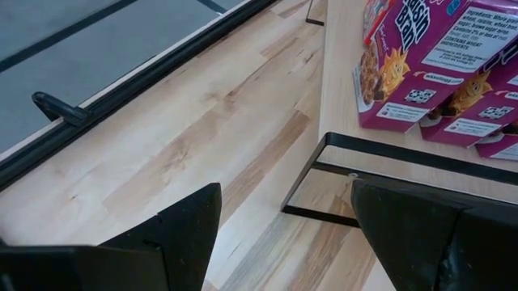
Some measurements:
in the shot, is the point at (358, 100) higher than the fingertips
Yes.
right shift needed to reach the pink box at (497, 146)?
Yes.
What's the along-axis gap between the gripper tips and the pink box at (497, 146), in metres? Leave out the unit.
0.116
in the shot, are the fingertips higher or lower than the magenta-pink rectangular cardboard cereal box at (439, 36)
Lower.
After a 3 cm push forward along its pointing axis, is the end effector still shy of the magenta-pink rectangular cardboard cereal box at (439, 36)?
Yes.
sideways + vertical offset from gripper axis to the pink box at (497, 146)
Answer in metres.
right 0.195, then down 0.021
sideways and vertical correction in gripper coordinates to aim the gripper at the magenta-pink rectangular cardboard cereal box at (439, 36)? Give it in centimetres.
right 9.4, then up 6.5
